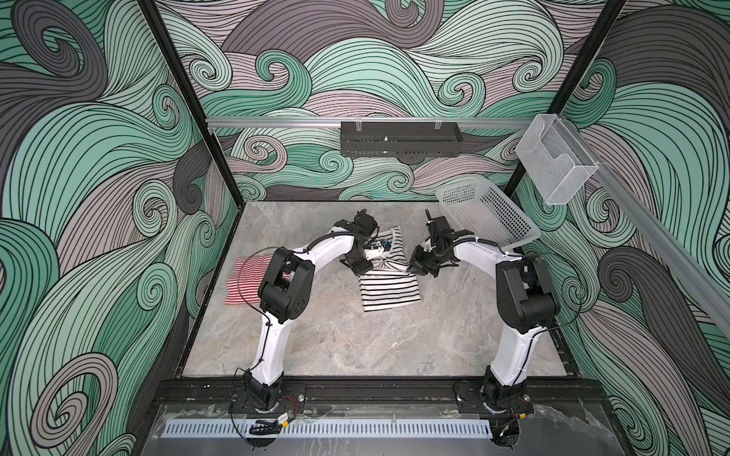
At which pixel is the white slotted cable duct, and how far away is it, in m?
(229, 429), 0.708 m
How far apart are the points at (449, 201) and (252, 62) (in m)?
0.884
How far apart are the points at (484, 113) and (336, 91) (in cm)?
51.4
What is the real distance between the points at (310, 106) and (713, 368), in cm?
116.6
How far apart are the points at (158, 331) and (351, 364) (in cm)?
55.4
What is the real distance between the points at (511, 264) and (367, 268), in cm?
42.7
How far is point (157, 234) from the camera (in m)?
0.779
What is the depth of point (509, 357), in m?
0.600
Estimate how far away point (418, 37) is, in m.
0.789
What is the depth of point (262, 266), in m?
0.988
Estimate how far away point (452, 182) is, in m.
1.206
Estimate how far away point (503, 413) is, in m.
0.723
